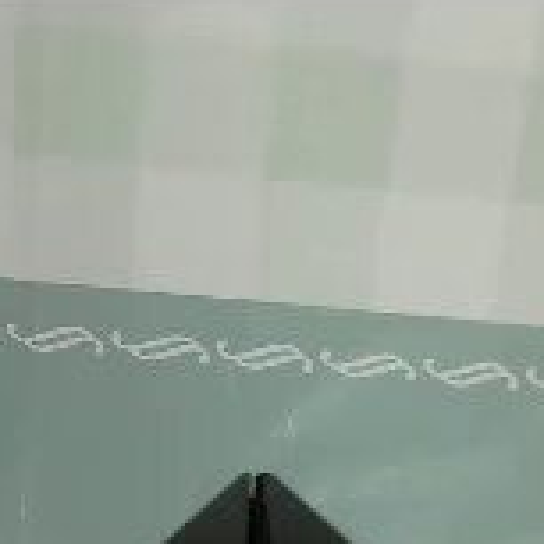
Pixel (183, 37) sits 27.2 centimeters from the camera.
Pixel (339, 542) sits 14.8 centimeters from the camera.
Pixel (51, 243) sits 28.4 centimeters from the camera.
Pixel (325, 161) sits 28.2 centimeters from the camera.
